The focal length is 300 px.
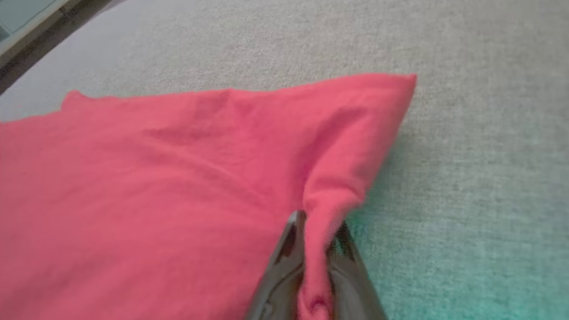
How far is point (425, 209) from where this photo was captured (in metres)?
0.093

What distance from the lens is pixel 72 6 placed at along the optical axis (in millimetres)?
2178

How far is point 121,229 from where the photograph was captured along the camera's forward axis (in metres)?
0.095

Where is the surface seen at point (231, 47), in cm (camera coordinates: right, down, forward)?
(-3.3, -7.2, 19.9)

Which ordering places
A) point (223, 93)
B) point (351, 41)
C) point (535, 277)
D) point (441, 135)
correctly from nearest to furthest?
point (535, 277), point (441, 135), point (223, 93), point (351, 41)

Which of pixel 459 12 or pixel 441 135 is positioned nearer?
pixel 441 135

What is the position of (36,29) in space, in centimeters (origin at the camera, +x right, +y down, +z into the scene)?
(-152.6, -80.4, 194.1)

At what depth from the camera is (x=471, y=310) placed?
7.5 centimetres

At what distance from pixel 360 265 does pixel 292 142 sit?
1.78 inches

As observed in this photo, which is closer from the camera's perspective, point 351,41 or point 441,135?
point 441,135

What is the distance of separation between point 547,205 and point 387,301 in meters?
0.054

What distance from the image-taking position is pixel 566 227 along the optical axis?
7.5 centimetres

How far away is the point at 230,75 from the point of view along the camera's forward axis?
179 millimetres

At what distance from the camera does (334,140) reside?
92 millimetres

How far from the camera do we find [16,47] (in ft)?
6.200

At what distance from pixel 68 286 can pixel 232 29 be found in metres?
0.180

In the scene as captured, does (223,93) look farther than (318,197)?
Yes

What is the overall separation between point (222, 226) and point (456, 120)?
0.294ft

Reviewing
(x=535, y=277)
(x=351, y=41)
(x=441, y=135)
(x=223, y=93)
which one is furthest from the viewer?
(x=351, y=41)

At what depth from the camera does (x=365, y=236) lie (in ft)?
0.315

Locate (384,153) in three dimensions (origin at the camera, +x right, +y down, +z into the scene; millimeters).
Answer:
(30, -2, 88)

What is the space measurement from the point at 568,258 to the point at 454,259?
0.094ft

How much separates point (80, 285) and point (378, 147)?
0.309ft
